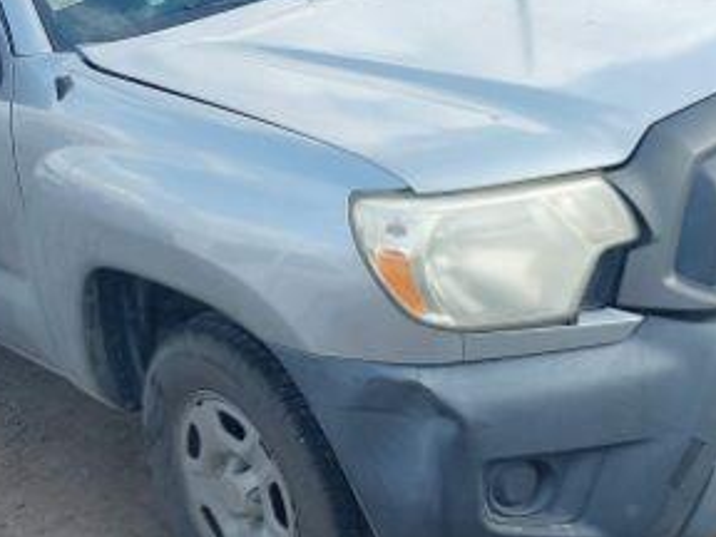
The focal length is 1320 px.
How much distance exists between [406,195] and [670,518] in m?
0.76

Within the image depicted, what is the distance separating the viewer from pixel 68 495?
3.90 meters

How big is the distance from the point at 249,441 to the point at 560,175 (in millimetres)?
954

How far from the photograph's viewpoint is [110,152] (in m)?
2.91

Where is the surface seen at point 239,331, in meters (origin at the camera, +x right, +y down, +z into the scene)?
(-0.25, 0.13, 2.75)

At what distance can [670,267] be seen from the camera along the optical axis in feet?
7.80

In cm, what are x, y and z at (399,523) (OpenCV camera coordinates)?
(8, 47, 247)

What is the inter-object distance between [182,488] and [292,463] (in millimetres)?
570

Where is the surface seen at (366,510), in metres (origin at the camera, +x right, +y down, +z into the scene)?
(0.02, 0.46, 2.53)

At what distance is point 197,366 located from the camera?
9.29 feet

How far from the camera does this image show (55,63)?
3.15 metres

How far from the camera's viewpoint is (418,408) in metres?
2.38

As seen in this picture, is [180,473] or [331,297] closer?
[331,297]

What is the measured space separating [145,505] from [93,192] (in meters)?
1.20

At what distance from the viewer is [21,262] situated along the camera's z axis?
341 cm

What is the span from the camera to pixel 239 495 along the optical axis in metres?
2.97

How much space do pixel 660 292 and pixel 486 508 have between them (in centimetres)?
51

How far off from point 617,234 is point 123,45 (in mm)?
1372

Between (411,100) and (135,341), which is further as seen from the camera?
(135,341)

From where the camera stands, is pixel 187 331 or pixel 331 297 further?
pixel 187 331

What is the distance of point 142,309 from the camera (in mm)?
3185
